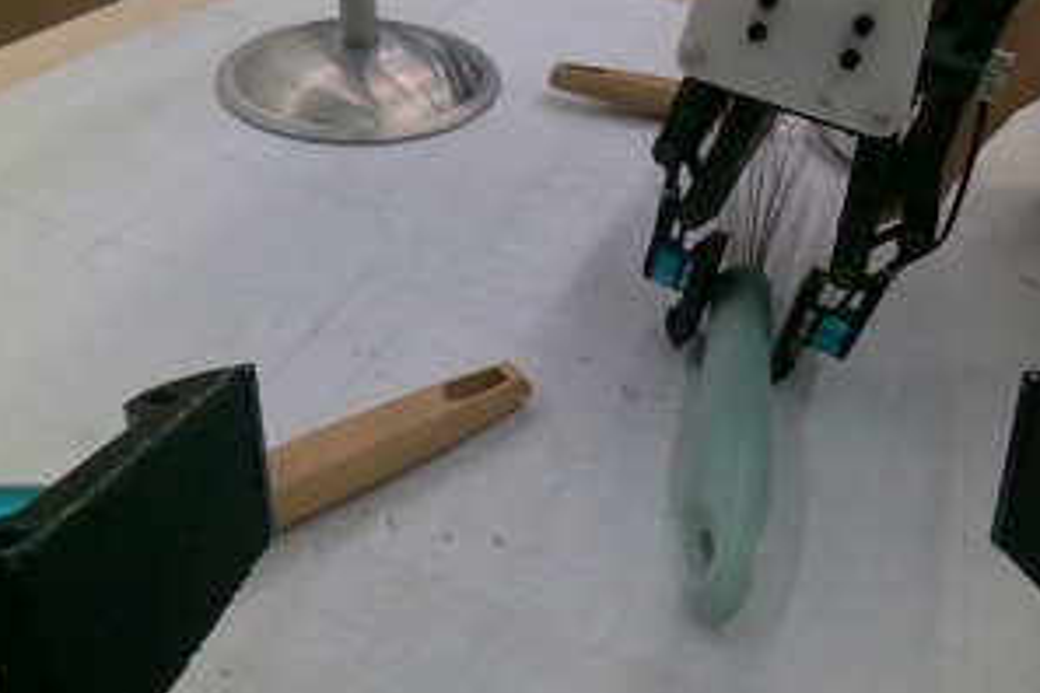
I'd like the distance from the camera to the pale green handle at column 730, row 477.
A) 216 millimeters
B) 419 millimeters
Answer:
A
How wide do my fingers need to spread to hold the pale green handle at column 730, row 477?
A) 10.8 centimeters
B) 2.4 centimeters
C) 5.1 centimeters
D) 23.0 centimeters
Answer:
B
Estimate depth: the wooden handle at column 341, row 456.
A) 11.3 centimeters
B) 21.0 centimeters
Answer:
B
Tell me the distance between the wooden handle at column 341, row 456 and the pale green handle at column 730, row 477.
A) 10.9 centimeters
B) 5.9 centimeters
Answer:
A
